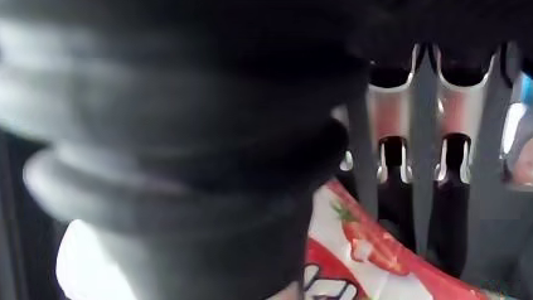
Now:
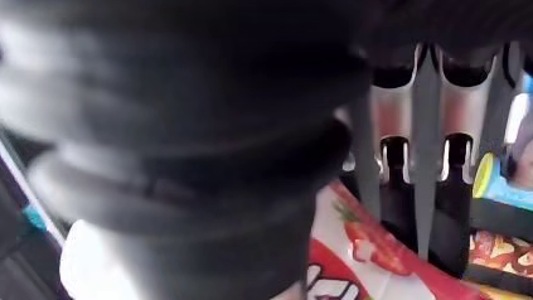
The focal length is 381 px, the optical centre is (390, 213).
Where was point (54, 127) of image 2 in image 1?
on the gripper
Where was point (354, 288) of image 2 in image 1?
moved
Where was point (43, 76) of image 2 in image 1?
on the gripper
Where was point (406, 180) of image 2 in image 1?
moved
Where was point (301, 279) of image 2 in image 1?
on the gripper
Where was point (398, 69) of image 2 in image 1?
on the gripper
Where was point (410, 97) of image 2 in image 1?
on the gripper
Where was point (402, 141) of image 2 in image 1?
on the gripper
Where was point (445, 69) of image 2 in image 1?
on the gripper
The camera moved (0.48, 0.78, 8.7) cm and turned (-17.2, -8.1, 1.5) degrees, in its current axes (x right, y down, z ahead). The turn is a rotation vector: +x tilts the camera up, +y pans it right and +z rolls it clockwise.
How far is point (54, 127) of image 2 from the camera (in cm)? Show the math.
Same point in image 1: it moves with the camera, so can't triangulate
Depth ≈ 4.8 cm
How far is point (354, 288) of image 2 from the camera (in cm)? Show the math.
Same point in image 1: it moved, so can't triangulate
Depth ≈ 10.3 cm
